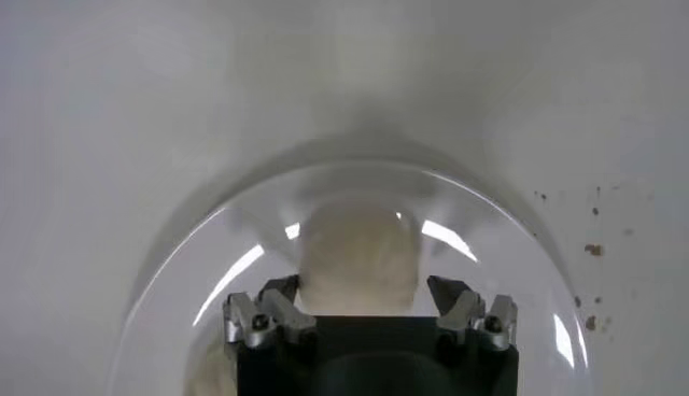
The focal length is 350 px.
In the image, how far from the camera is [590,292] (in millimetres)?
268

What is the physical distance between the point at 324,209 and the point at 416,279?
0.280 feet

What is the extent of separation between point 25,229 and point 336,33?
0.249m

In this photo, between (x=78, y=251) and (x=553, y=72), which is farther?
(x=553, y=72)

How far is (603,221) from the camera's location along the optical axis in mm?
268

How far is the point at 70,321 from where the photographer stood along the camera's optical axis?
23.4cm

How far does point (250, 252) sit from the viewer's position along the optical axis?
0.770ft

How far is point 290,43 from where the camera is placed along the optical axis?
24.8cm

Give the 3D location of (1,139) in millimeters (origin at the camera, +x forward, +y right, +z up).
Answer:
(233, -230, 40)

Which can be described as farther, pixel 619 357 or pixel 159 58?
pixel 619 357

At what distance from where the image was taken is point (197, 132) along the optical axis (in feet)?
0.797

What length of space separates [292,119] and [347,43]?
0.221 feet

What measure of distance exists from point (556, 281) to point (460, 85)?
158mm

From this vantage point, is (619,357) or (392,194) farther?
(619,357)

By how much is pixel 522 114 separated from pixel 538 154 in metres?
0.032

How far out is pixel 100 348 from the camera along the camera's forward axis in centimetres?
23.5

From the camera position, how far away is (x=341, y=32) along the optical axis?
25.0 centimetres

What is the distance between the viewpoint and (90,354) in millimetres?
235

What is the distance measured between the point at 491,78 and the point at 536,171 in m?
0.078

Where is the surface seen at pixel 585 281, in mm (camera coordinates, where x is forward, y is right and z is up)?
(267, 181, -63)

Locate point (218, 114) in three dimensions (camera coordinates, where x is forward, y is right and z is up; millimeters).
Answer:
(244, -91, 59)
